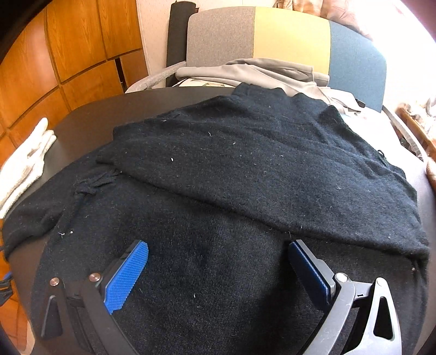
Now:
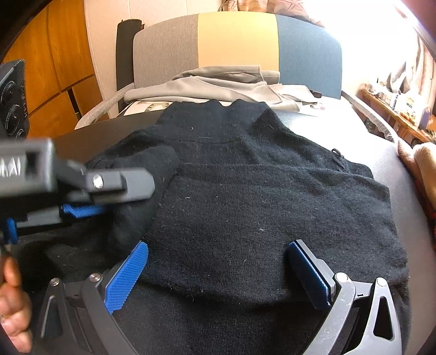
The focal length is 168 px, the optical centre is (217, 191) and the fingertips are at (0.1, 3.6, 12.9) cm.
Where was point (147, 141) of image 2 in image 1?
[233, 106]
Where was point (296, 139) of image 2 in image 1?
[353, 135]
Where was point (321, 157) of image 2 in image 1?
[370, 153]
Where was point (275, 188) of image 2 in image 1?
[343, 165]
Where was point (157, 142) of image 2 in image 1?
[241, 110]
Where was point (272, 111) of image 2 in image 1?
[335, 108]
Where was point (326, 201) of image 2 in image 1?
[376, 184]
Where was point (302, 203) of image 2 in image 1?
[361, 180]
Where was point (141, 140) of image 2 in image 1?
[226, 105]
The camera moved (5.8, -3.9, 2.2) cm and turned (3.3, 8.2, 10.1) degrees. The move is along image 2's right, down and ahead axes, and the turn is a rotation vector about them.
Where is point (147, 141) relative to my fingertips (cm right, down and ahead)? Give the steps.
Match in image 1: (233, 106)
Lens distortion: too large to triangulate
Depth by eye ~ 18.9 cm
Right of the camera ~ -8.6 cm
Down from the camera ~ -6.3 cm
Offset = (right, down, depth) - fingertips = (-8.6, -6.3, 18.9) - (0.1, 3.6, 12.9) = (-8.7, -9.9, 6.0) cm
Between the fingers? no
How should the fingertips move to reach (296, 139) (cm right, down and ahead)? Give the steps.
Match in image 1: (353, 135)
Lens distortion: too large to triangulate
Depth by eye ~ 17.9 cm
Right of the camera ~ 9.6 cm
Down from the camera ~ -6.3 cm
Offset = (right, down, depth) - fingertips = (9.6, -6.3, 17.9) - (0.1, 3.6, 12.9) = (9.5, -9.9, 5.0) cm
Between the fingers? no
